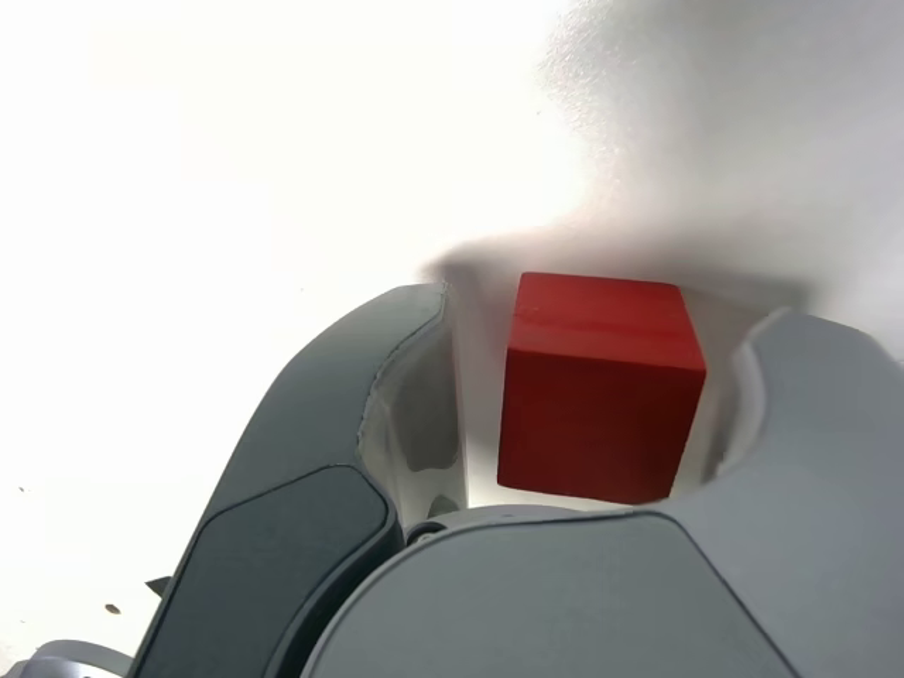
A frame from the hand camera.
- What does the red cube measure across? I need it in inches. Reply in plain English.
- Edge to edge, the red cube spans 1.5 inches.
- From this vantage point, how far off is the red cube? I need it in inches. Reply in plain English.
- The distance from the camera to the red cube is 4.3 inches.
